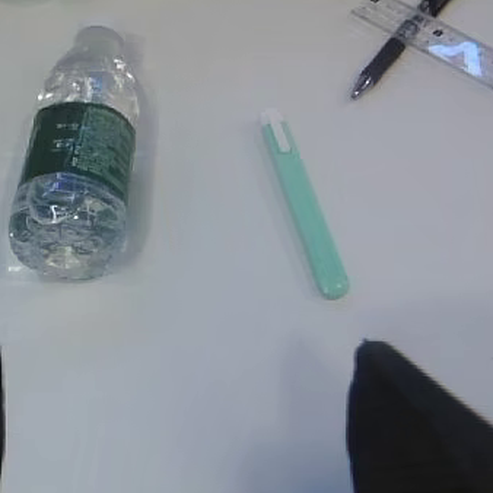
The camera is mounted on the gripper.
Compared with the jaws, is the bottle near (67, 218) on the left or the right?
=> left
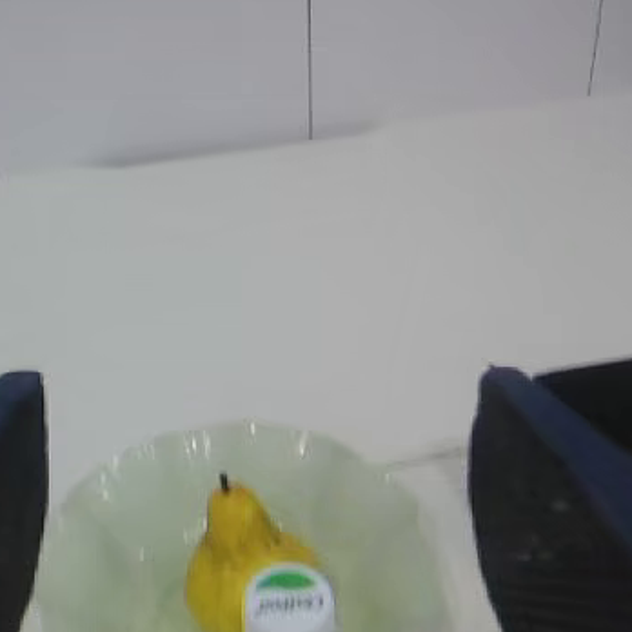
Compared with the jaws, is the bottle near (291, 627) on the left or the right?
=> right
